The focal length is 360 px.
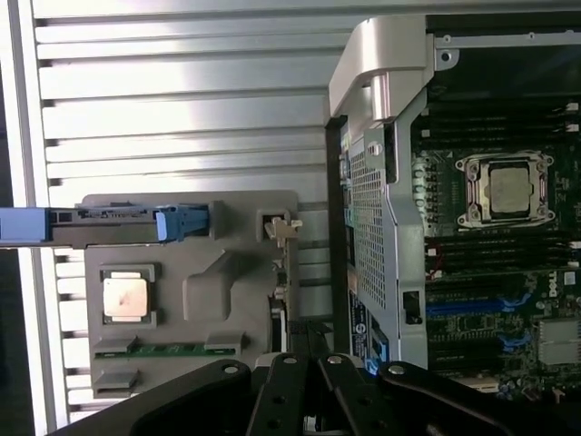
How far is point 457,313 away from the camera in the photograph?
1.187 ft

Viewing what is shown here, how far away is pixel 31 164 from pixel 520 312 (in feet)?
1.72

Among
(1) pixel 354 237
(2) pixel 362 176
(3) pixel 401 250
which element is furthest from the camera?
(1) pixel 354 237

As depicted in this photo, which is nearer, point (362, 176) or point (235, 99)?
point (362, 176)

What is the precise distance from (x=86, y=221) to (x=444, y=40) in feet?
0.77

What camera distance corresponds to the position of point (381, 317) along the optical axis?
24.4 centimetres

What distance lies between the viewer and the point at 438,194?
35.4cm

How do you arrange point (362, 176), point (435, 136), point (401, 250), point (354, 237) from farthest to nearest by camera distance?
1. point (435, 136)
2. point (354, 237)
3. point (362, 176)
4. point (401, 250)

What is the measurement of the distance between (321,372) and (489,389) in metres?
0.34

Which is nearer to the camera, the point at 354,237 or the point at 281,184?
the point at 354,237

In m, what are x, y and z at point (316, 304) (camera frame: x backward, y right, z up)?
(-0.380, 0.028, -0.088)

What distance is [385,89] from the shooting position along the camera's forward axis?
20.7 cm

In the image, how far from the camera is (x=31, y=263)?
0.36 m

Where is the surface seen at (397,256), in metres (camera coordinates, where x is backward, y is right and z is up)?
(-0.206, 0.062, -0.020)

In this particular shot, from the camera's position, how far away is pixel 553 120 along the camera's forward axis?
0.35 m

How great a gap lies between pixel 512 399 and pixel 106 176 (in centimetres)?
47.7

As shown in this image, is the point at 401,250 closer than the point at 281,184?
Yes

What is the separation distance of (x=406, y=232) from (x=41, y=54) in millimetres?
394

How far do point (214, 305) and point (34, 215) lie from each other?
4.64 inches

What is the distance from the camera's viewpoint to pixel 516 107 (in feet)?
1.15

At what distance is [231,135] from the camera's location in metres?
0.37

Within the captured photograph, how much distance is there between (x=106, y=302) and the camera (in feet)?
1.14

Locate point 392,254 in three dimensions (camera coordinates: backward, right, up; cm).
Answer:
(-21.4, 6.2, -2.0)
